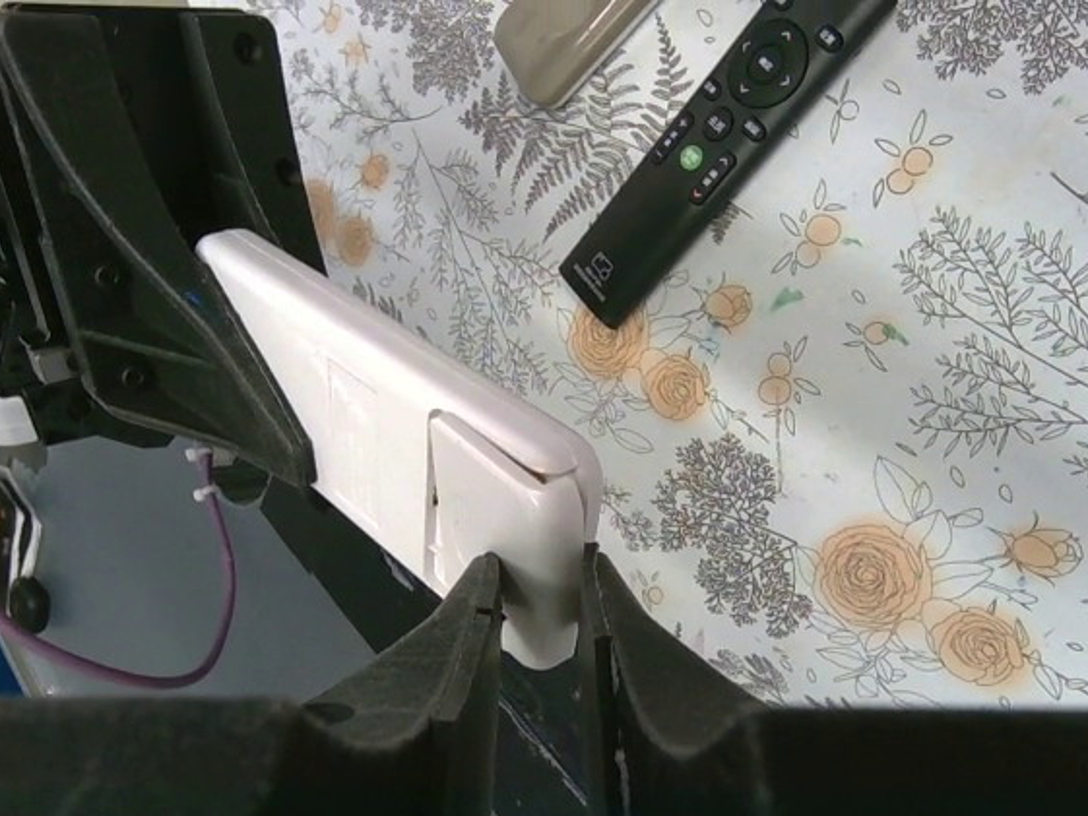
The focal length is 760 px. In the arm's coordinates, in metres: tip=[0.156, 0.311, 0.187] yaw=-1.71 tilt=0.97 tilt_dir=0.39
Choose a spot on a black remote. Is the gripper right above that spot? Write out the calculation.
Black remote: at (796, 43)
Going straight down, the gripper lands at: (542, 571)
Offset right in the image ≈ -0.006 m (measured parallel to the ground, though from here the point appears right of the landing spot)
Offset up in the image ≈ 0.160 m
Image right, in the arm's axes = (cos(yaw), sin(yaw)) = (cos(-1.71), sin(-1.71)) = (-0.139, -0.990)
Image up, in the arm's axes = (-sin(yaw), cos(yaw)) = (0.990, -0.139)
Move = offset right × image right + offset up × image up = -0.006 × (-0.139, -0.990) + 0.160 × (0.990, -0.139) = (0.159, -0.016) m
New position = tip + move = (0.156, 0.311) + (0.159, -0.016) = (0.315, 0.295) m
Distance to move = √(0.159² + (-0.016)²) = 0.160 m
Lined up (within 0.02 m)? 0.160 ≥ 0.02, so no
